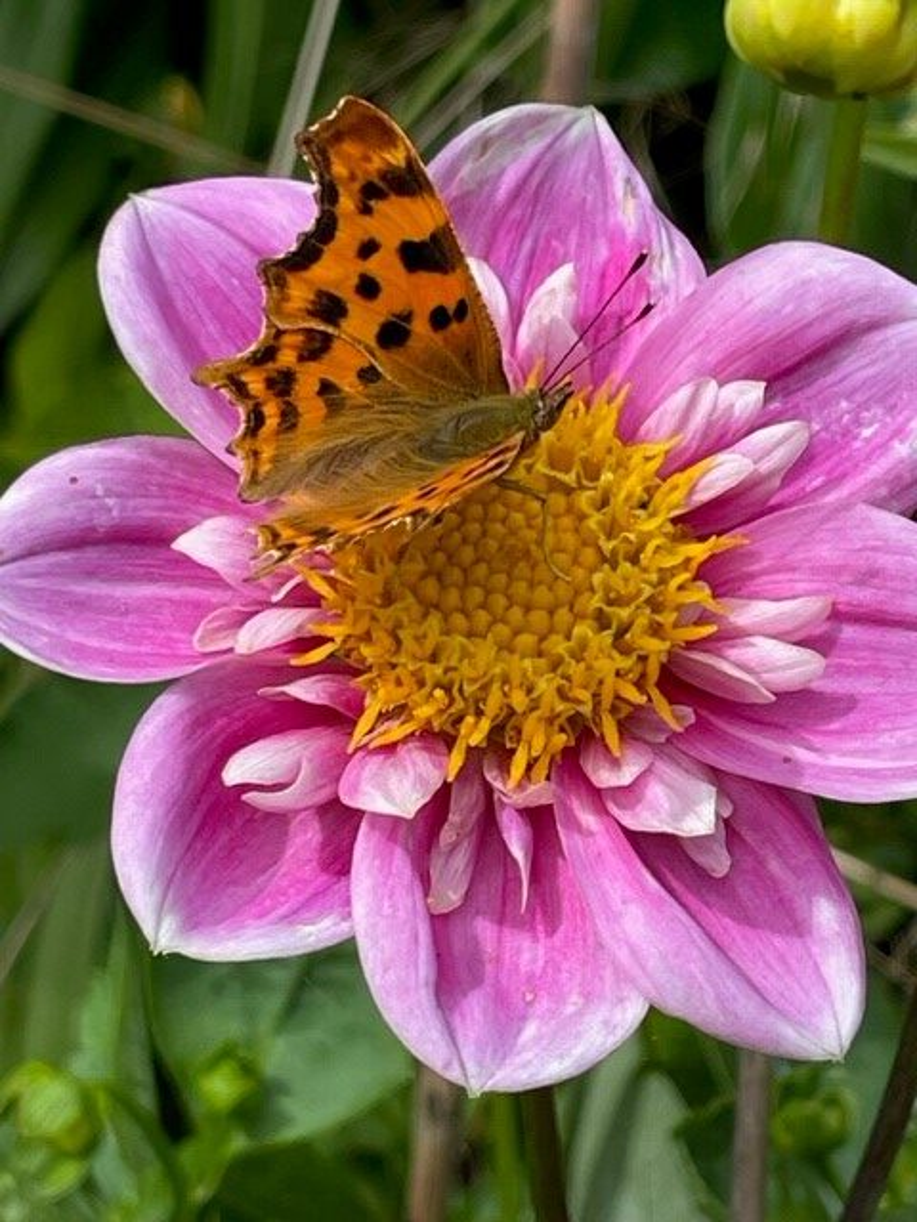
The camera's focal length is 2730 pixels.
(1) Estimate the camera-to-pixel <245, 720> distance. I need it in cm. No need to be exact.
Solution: 23 cm
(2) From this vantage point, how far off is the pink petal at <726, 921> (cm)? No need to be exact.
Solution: 22 cm
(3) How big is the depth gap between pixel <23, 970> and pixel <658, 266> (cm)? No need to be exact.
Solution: 8 cm
